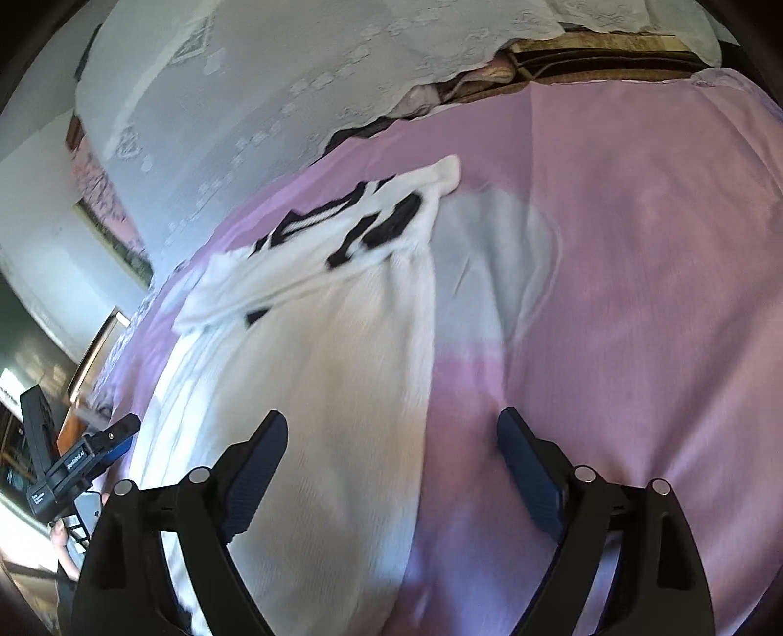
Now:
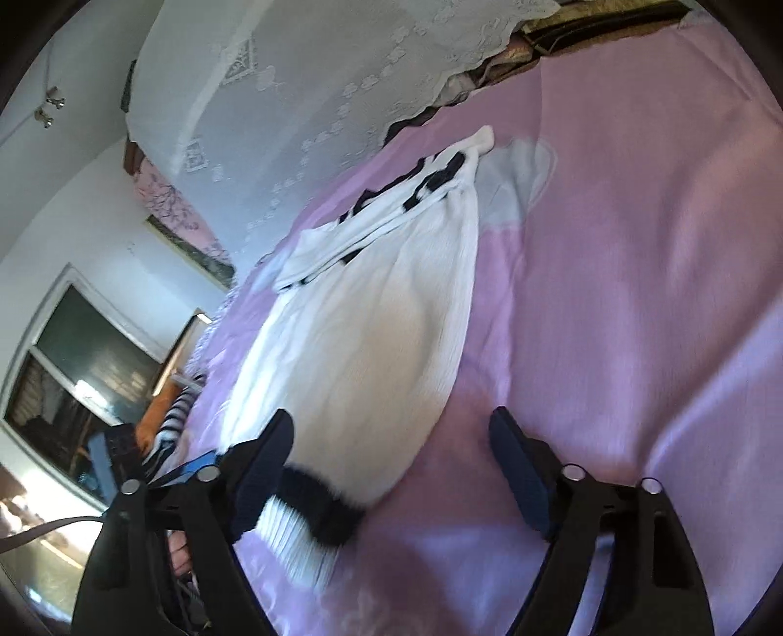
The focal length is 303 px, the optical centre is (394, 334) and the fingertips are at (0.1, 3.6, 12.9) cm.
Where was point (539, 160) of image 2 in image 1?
[533, 237]
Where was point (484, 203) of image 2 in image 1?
[446, 293]
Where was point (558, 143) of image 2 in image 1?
[560, 212]
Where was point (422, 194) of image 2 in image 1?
[356, 249]
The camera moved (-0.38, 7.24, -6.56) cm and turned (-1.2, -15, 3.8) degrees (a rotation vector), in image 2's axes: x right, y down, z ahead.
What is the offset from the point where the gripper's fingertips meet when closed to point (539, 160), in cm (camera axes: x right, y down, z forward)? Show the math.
Match in image 1: (533, 237)
Lens distortion: too large to triangulate
Depth ≈ 19.4 cm
Right of the camera ≈ 11.7 cm
Down from the camera ≈ -14.0 cm
From the fingertips = (right, down, depth) - fingertips = (11.7, -14.0, 19.4) - (0.1, 3.6, 12.9) = (11.6, -17.6, 6.5) cm
Would closing now pinch that exact spot? no
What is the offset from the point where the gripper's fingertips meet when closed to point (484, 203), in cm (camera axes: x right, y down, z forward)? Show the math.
Match in image 1: (446, 293)
Lens distortion: too large to triangulate
Depth ≈ 21.0 cm
Right of the camera ≈ 7.0 cm
Down from the camera ≈ -10.1 cm
From the fingertips = (right, down, depth) - fingertips = (7.0, -10.1, 21.0) - (0.1, 3.6, 12.9) = (6.9, -13.7, 8.1) cm
Would closing now pinch that exact spot? no
